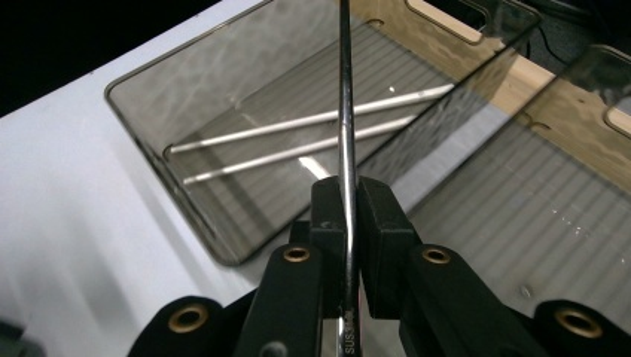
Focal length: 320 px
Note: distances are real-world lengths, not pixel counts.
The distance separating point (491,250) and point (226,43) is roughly 9.6 inches.
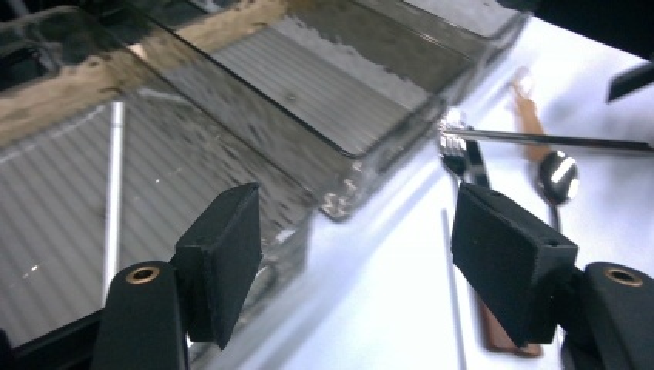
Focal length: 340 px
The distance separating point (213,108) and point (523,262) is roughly 10.3 inches.
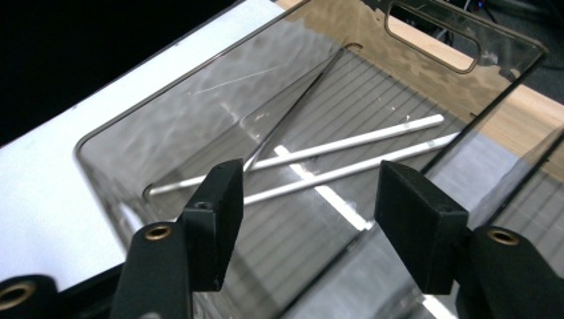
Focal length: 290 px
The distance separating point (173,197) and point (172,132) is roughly 2.1 inches.
